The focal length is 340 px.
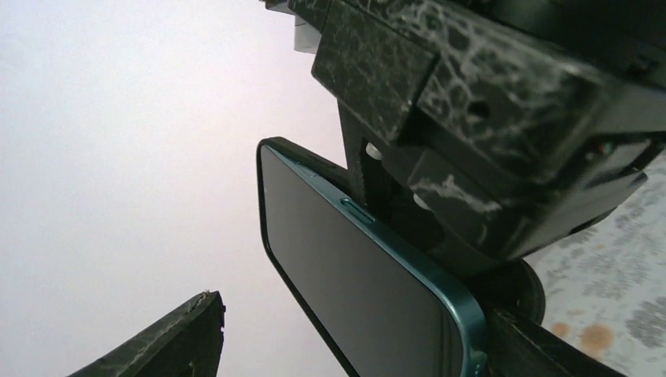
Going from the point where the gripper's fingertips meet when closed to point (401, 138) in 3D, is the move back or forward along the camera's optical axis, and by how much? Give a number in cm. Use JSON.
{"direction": "back", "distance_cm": 4.2}

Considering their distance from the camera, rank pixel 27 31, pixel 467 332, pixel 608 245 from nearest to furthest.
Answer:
pixel 467 332 → pixel 27 31 → pixel 608 245

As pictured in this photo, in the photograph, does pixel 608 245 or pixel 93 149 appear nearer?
pixel 93 149

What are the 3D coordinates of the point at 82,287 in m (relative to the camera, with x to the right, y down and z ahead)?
(-0.306, 0.121, 0.408)

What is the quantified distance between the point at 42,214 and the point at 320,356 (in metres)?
0.39

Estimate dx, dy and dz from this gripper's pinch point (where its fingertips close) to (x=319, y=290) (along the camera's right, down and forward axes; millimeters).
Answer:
(-8, 10, 52)

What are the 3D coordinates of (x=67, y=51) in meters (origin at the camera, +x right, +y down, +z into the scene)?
(-0.307, -0.157, 0.387)

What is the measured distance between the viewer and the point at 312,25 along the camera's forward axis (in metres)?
0.07

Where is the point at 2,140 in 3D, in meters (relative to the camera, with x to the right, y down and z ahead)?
(-0.375, -0.054, 0.381)

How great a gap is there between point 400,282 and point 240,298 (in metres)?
0.40

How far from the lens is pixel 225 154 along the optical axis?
42.8cm

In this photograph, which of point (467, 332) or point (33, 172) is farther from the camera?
point (33, 172)

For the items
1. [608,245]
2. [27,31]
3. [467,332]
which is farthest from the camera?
[608,245]

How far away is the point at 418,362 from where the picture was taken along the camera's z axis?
0.09 meters

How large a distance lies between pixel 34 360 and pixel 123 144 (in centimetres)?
28.1

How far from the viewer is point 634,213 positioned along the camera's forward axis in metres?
0.47

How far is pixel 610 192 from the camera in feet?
0.22

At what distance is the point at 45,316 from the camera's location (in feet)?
1.32

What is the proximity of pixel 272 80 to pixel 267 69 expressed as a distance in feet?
0.05

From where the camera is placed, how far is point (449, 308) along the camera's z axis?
0.250ft

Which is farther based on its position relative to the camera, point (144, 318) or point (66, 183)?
point (144, 318)

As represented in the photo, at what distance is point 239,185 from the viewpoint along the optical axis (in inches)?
17.12

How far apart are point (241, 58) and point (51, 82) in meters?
0.22

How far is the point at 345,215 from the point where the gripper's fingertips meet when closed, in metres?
0.03

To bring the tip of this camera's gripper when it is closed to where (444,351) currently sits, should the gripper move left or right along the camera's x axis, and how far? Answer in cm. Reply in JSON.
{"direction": "right", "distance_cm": 2.5}

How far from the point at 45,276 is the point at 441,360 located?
19.29 inches

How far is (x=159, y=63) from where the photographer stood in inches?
16.01
